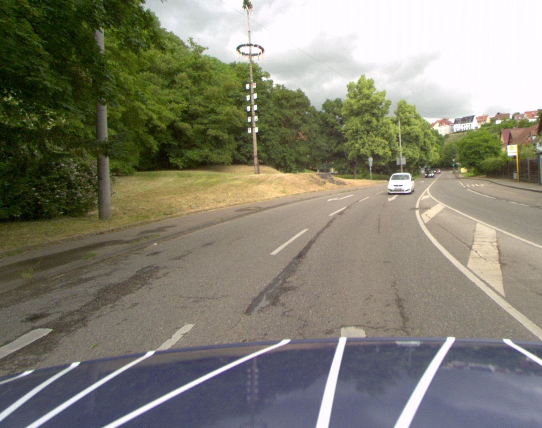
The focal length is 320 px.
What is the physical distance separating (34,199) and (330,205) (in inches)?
445

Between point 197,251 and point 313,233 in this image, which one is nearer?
point 197,251

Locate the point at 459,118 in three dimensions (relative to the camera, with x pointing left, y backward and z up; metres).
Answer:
(-21.52, -31.96, 10.71)

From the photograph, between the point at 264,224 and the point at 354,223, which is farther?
the point at 264,224

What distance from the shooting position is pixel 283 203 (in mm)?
17653

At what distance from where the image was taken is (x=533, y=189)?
675 inches

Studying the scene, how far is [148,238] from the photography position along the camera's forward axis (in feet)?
32.0

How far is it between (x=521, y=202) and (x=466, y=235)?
894 cm

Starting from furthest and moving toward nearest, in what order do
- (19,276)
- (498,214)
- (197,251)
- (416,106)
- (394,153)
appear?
1. (416,106)
2. (394,153)
3. (498,214)
4. (197,251)
5. (19,276)

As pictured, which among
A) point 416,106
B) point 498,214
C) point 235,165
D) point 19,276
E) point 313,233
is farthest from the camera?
point 416,106

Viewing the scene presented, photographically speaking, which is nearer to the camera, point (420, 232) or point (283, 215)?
point (420, 232)

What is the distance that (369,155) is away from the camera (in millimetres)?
41126

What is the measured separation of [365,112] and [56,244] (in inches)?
1565

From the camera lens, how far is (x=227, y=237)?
9518mm

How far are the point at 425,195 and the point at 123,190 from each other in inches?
717

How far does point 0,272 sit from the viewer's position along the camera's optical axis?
728cm

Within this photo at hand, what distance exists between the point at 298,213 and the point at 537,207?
10.1 metres

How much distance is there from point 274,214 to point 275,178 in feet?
46.8

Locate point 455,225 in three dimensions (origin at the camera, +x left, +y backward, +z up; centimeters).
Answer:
(-558, -881, -41)

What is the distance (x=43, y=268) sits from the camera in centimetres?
730

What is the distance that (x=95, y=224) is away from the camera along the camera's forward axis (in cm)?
1183

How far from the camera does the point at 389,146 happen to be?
4064 centimetres

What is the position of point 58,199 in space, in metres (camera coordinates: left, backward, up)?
(6.38, -11.79, 0.55)
